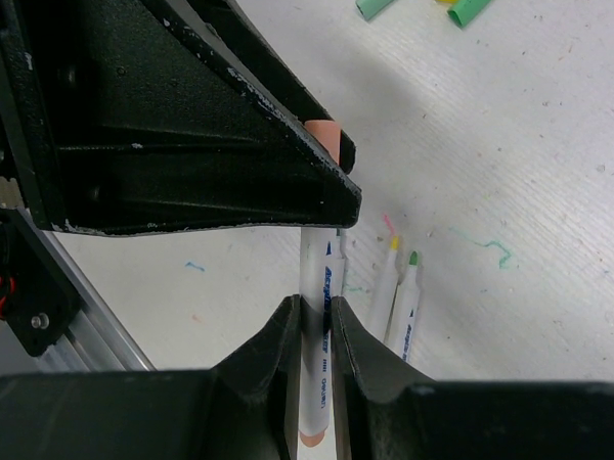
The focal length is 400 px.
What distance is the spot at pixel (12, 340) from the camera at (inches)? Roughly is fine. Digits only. 14
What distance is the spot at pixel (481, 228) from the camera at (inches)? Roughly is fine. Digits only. 8
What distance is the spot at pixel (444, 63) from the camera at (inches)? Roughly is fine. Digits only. 9
